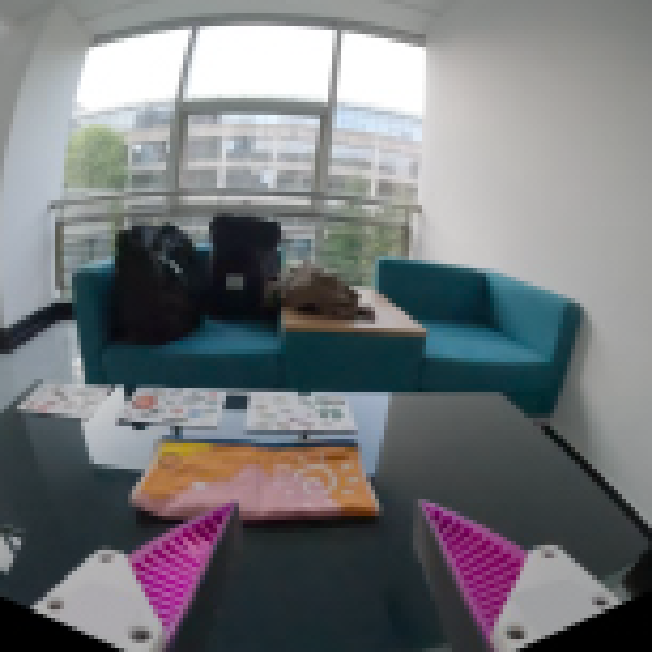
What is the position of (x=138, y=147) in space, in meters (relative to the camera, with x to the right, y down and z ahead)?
(-1.638, -1.634, 2.724)

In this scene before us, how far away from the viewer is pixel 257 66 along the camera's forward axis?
2.644 m

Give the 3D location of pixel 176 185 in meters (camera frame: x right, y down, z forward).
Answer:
(-1.276, -1.246, 2.894)

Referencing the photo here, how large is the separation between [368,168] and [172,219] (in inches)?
68.29

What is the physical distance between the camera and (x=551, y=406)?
1.345m

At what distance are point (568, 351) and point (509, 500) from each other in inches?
41.64

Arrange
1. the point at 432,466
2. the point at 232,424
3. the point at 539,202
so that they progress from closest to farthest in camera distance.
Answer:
the point at 432,466, the point at 232,424, the point at 539,202

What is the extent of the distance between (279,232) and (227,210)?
1.655 m

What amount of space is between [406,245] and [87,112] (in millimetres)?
3314

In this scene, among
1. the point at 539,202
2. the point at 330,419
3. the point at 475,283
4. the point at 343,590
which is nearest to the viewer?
the point at 343,590

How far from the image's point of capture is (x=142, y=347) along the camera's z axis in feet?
3.574

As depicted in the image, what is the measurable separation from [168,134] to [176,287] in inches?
94.27

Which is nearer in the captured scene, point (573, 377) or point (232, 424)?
point (232, 424)

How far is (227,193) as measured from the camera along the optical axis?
2.960 meters

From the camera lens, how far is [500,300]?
1691 mm

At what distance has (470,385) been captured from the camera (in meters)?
1.251

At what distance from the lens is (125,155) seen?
8.943 ft

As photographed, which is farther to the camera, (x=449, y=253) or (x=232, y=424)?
(x=449, y=253)

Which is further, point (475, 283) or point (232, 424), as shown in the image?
point (475, 283)

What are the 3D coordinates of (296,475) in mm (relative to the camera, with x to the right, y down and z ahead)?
(-45, 224, 532)

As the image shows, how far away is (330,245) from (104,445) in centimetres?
278.7

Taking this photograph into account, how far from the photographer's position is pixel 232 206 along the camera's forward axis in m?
3.000

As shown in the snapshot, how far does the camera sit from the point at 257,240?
1.516 m
